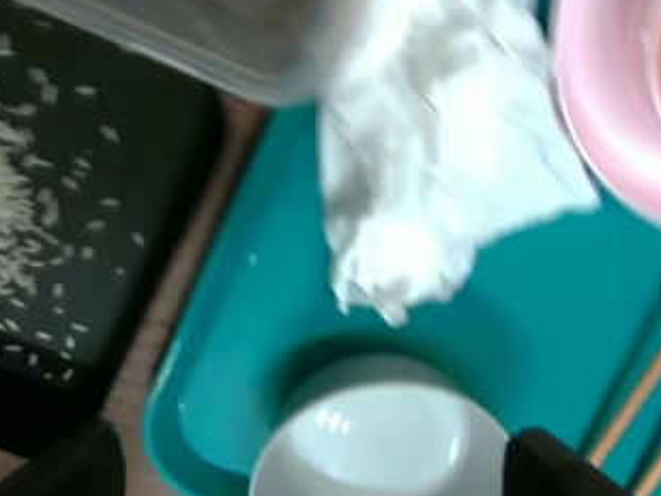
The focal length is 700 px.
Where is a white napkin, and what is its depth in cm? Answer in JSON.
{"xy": [451, 166], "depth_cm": 28.5}
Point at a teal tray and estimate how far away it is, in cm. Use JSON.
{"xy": [546, 336], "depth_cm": 33.6}
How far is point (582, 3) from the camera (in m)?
0.273
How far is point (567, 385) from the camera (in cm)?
34.6
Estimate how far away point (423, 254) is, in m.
0.292
